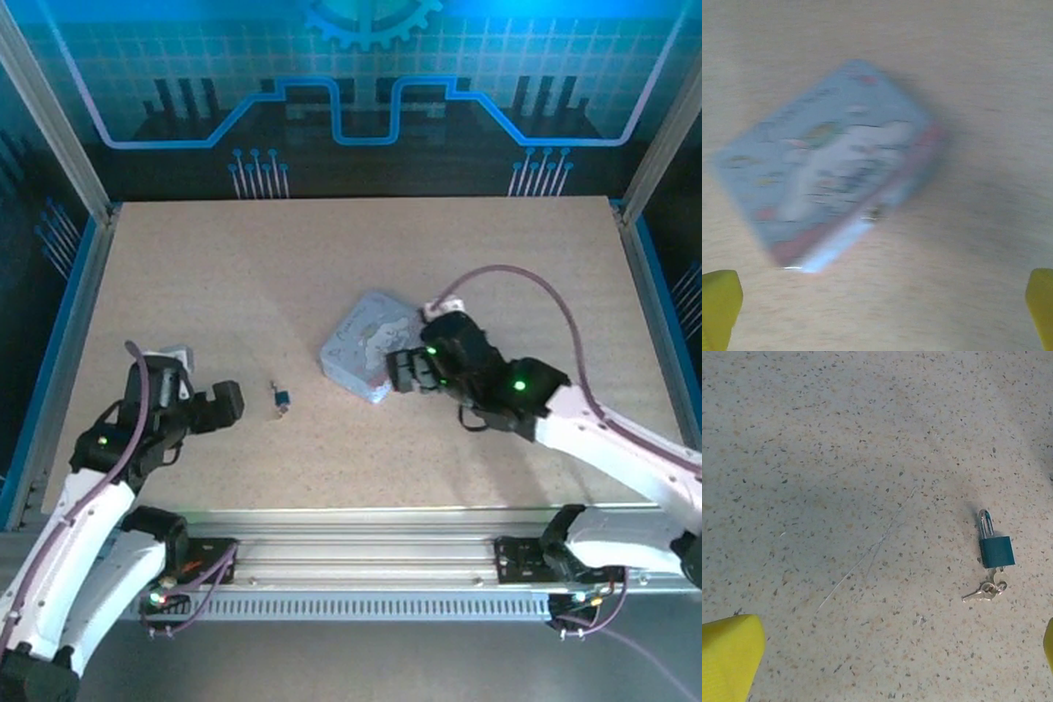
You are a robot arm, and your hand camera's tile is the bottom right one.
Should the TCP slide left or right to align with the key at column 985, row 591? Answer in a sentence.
Aligning the TCP with the key at column 985, row 591 requires a shift to the right.

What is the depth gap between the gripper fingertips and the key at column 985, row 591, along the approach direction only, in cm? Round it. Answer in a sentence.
Measured along the approach axis, the fingertips are short of the key at column 985, row 591 by 12 centimetres.

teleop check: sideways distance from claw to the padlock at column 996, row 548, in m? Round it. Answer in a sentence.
For the fingers to line up with the padlock at column 996, row 548, the hand should shift 0.08 metres to the right.

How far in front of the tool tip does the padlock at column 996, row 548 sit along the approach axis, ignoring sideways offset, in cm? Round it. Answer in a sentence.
In the gripper's forward direction, the gap from the tips to the padlock at column 996, row 548 measures 13 centimetres.

